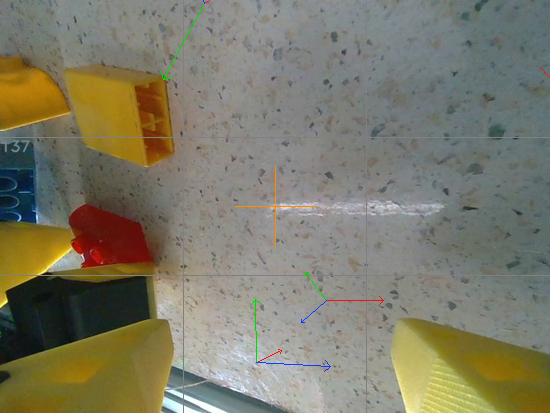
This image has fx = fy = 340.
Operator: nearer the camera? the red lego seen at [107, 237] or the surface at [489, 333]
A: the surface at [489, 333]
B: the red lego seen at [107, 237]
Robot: A
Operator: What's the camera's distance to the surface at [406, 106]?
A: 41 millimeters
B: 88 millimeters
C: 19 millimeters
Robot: B
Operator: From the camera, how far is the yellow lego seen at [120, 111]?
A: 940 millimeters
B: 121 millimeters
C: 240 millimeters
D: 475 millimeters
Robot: B
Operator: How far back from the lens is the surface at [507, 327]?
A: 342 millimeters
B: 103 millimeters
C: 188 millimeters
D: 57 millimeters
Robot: B
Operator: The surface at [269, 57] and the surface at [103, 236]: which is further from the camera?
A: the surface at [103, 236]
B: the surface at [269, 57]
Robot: A
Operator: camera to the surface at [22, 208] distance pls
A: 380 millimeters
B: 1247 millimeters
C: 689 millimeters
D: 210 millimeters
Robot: D
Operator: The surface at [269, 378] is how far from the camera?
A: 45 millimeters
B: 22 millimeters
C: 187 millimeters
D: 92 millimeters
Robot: C
